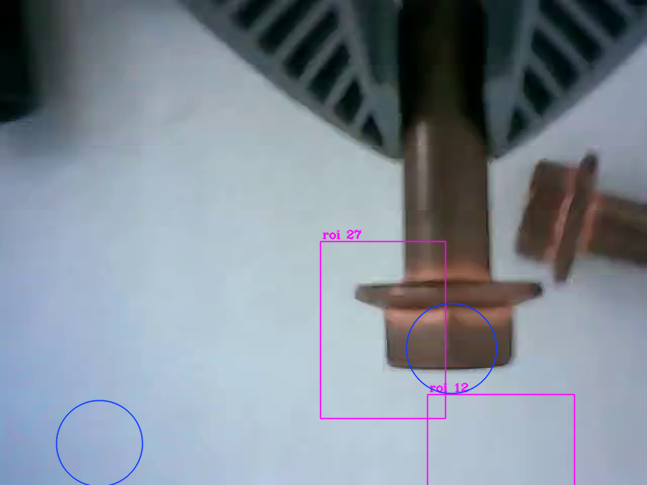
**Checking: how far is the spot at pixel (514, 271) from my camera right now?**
Roughly 17.2 cm

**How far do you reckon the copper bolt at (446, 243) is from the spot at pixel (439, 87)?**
Roughly 2.5 cm

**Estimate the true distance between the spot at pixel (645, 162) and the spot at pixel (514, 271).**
Roughly 6.3 cm

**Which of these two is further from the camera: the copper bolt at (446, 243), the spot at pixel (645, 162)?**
The spot at pixel (645, 162)

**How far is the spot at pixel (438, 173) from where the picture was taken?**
Roughly 7.3 cm

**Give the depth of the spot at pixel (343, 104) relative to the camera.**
Roughly 7.9 cm

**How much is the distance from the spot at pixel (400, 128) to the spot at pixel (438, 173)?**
Roughly 1.1 cm

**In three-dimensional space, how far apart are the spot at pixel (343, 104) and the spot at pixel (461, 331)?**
Roughly 4.2 cm

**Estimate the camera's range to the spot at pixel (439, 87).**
Roughly 7.5 cm

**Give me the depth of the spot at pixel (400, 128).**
Roughly 7.9 cm

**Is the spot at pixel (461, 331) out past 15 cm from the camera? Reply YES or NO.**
NO

